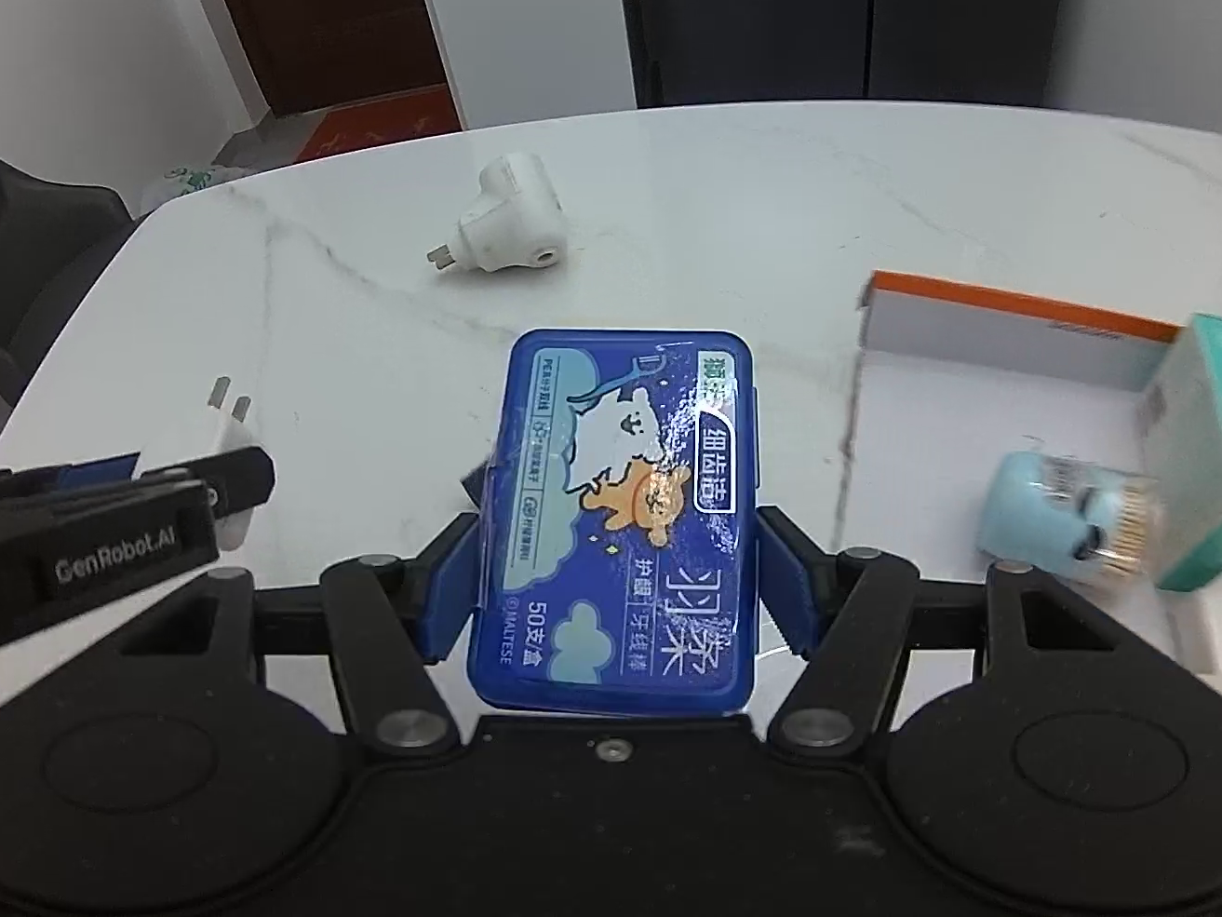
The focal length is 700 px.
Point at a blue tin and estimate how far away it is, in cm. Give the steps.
Pixel: (617, 587)
Edges: (483, 519), (753, 525)
Apparent size = √((753 − 483)² + (525 − 519)²) = 270 px
Real size ≈ 5.1 cm
Distance = focal length × real size / apparent size = 700 × 5.1 / 270 = 13.2 cm
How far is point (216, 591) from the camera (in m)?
0.08
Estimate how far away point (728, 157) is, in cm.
45.5
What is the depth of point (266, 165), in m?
2.02
